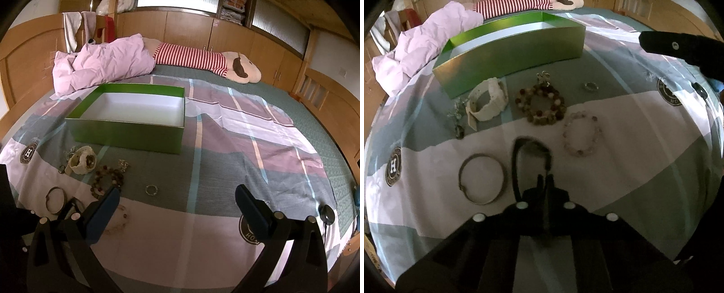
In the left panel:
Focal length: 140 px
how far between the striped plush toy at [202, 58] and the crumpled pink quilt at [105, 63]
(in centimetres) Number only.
65

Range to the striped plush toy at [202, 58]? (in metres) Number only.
0.82

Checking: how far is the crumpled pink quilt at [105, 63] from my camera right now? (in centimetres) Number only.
49

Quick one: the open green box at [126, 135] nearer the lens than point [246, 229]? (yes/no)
No

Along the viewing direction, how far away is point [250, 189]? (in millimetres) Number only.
249

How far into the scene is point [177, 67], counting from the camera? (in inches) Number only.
33

